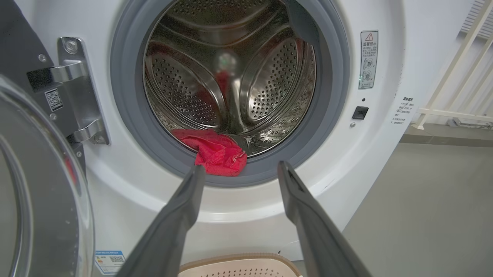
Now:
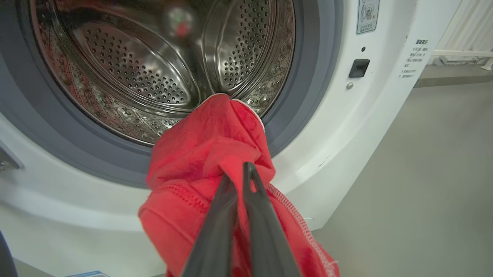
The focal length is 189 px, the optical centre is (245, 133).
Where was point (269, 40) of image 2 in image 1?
[293, 86]
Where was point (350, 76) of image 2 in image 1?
[353, 117]
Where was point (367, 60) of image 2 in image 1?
[366, 108]
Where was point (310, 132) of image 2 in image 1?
[320, 157]
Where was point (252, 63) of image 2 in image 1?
[276, 101]
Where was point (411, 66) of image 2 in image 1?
[400, 115]
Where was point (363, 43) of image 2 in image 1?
[363, 96]
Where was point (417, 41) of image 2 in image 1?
[404, 98]
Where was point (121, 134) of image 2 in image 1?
[174, 137]
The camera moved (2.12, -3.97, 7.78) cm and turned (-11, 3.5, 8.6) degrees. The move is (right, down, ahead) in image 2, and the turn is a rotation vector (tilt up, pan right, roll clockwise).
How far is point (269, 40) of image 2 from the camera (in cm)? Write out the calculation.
In image 1: (293, 86)
Lens distortion: small
Corrected for the turn = (293, 86) rotated by (11, -3.5, -8.6) degrees = (273, 40)
Disparity in x = 273 - 269 = 4 px, too small to triangulate
Estimated depth ~ 49.2 cm
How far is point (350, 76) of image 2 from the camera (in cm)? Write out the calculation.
In image 1: (353, 117)
Lens distortion: small
Corrected for the turn = (353, 117) rotated by (11, -3.5, -8.6) degrees = (336, 65)
Disparity in x = 336 - 350 = -14 px
Pixels from centre = 336 - 245 = 91 px
Depth = (focal length * move right - pixels from centre * move ahead) / disparity = (189 * 2.12 - 91 * 7.78) / (-14) = (400.68 - 707.98) / (-14) = -307.3 / (-14) = 21.9 cm
